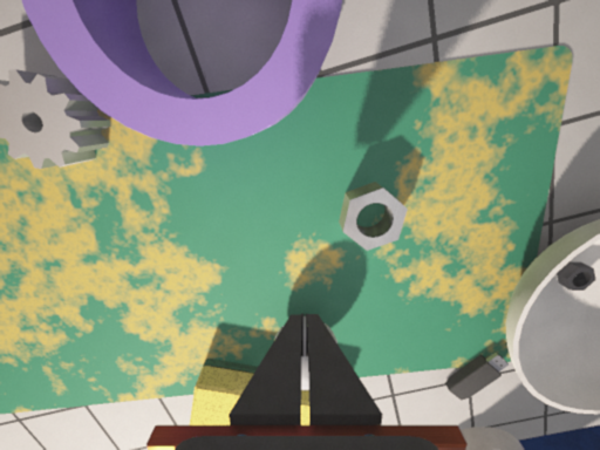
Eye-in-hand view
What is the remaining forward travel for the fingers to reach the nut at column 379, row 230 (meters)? ~0.045 meters
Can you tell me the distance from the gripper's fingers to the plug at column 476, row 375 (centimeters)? ~15.9 centimeters
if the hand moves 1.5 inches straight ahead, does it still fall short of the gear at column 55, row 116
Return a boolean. false
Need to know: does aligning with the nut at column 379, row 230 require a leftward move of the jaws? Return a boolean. false
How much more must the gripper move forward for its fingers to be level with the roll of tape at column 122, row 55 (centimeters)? ~1.9 centimeters
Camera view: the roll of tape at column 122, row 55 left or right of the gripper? left
